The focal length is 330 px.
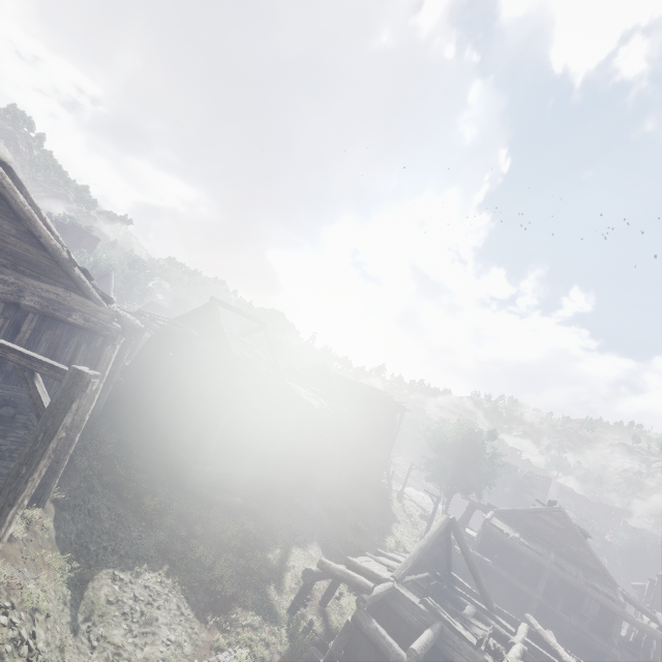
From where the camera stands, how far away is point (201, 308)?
2375cm

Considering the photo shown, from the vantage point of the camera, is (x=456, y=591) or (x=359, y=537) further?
(x=359, y=537)

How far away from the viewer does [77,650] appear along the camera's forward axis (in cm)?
800

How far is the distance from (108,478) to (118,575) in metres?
4.16

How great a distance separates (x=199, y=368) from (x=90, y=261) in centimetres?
3424

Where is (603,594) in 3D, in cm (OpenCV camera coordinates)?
(1828, 1766, 2220)

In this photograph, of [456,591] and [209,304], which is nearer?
[456,591]

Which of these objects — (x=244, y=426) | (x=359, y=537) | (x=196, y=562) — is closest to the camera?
(x=196, y=562)

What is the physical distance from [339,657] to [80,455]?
12.7 metres

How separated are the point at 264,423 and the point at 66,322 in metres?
15.7

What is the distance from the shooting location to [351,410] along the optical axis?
35.5 m

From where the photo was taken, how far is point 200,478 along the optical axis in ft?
56.7

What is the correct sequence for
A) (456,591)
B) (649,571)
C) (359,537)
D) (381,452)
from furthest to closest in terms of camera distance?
(649,571) → (381,452) → (359,537) → (456,591)

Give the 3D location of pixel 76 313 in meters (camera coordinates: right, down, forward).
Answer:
(-7.41, -0.50, 9.62)

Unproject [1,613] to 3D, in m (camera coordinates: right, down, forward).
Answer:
(-6.33, 5.43, 6.36)

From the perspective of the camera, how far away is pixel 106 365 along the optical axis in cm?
1036

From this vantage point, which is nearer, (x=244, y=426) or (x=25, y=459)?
(x=25, y=459)

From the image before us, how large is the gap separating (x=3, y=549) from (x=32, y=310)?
5.76m

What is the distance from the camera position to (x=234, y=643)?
1080cm

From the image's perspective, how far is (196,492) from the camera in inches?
667

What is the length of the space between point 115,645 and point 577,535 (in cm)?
3077

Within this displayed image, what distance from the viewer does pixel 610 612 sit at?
23.0 meters

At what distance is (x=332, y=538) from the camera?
21.6 metres
